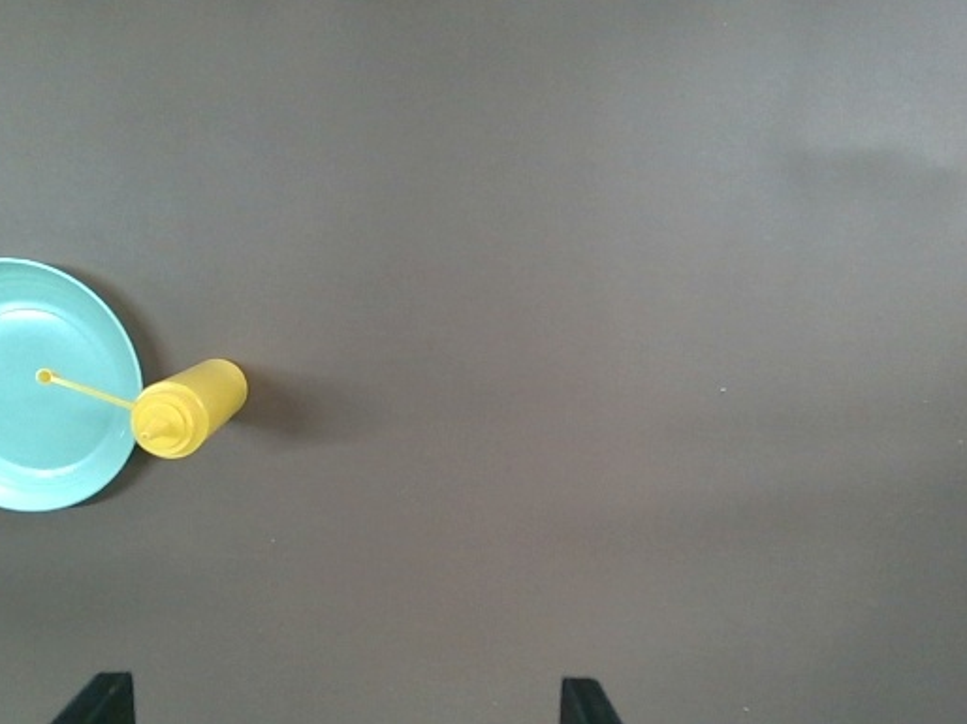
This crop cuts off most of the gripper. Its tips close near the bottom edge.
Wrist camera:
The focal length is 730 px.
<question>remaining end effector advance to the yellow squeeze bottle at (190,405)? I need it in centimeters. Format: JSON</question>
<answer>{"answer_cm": 28.4}</answer>
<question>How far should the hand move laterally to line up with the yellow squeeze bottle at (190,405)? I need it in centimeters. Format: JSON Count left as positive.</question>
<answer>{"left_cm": 11.4}</answer>
